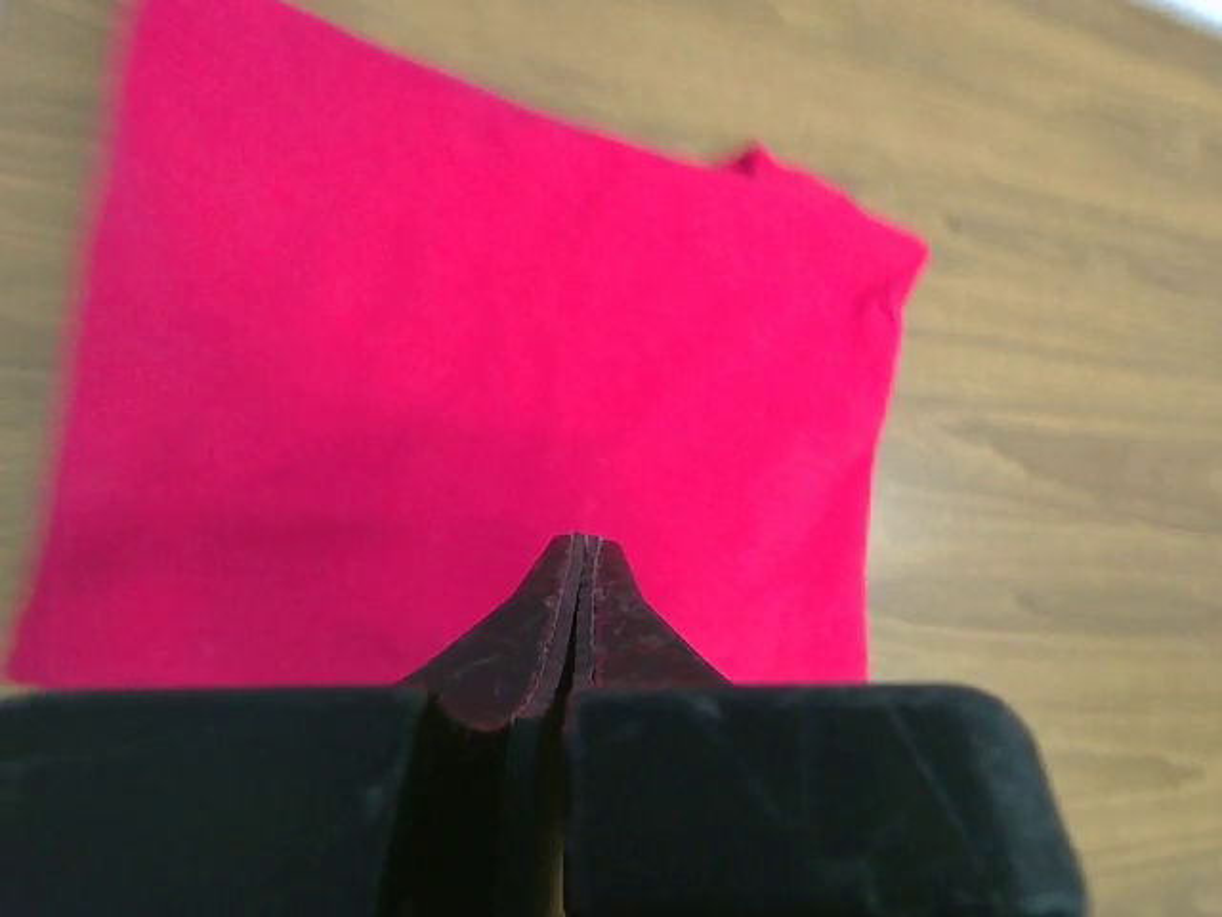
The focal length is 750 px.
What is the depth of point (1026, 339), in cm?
34.0
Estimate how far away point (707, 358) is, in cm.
27.0
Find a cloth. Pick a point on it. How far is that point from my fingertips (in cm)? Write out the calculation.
Where the fingertips would meet: at (586, 550), depth ~ 14.9 cm
Cloth: at (409, 325), depth ~ 24.3 cm
Ahead = object depth - fingertip depth = 24.3 - 14.9 = 9.4 cm
Right of the fingertips ~ -6.1 cm
Down from the fingertips ~ -6.3 cm
Total distance = sqrt(ahead**2 + right**2 + down**2) = sqrt(9.4**2 + (-6.1)**2 + (-6.3)**2) = 12.9 cm
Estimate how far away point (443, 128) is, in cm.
24.9
